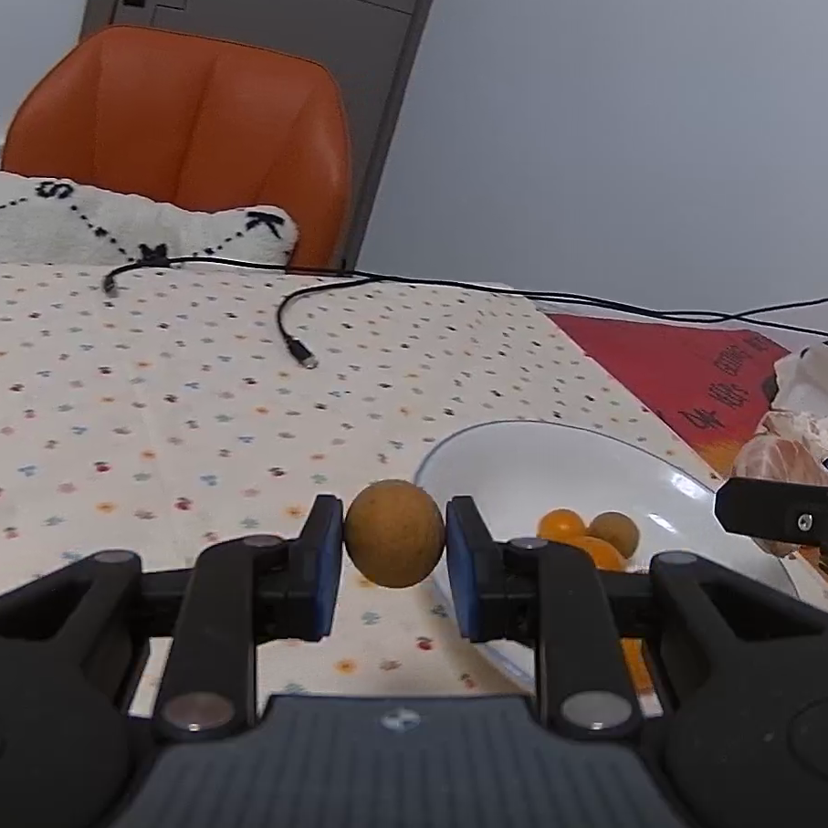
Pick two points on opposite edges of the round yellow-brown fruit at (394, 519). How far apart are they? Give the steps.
Physical size ≈ 2.4 cm
Opposite edges: (394, 480), (394, 587)
Size in the image = 587 - 480 = 107 px
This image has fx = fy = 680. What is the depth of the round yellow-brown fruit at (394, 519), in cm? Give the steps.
Depth = focal length * physical size / size in the image = 680 * 2.4 / 107 = 15.3 cm
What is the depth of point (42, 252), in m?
0.699
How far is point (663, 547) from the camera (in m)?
0.338
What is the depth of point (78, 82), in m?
0.768
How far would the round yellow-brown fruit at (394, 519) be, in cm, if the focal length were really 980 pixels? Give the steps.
Depth = focal length * physical size / size in the image = 980 * 2.4 / 107 = 22.0 cm
